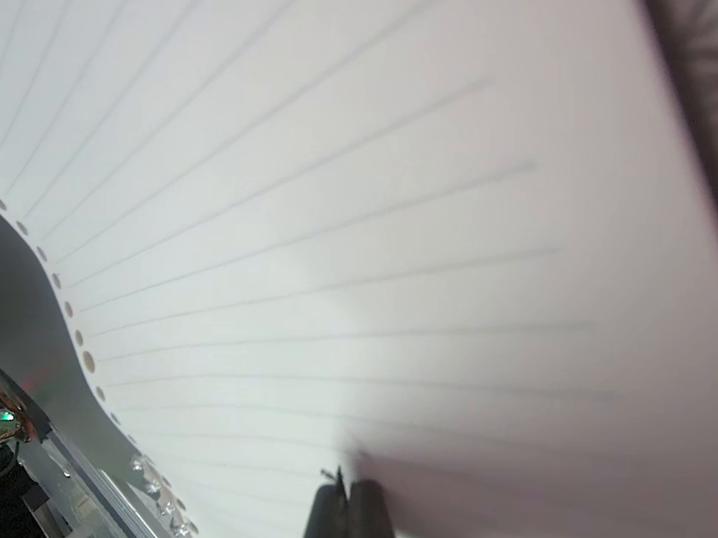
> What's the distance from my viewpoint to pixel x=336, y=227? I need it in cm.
6.6cm
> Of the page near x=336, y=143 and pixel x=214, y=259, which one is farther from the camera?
pixel x=214, y=259
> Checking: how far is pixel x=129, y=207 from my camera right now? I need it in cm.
9.2cm
